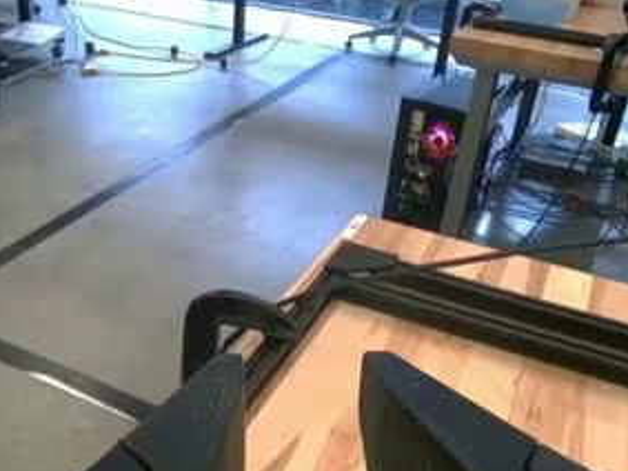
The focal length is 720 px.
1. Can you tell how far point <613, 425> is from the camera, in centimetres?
roughly 59.2 cm
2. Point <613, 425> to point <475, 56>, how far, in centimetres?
roughly 141.9 cm
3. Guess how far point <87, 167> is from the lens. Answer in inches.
roughly 117.6 in
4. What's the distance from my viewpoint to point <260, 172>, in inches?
roughly 121.8 in
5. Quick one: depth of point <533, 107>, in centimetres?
roughly 299.0 cm
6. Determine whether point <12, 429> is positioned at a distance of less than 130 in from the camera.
yes
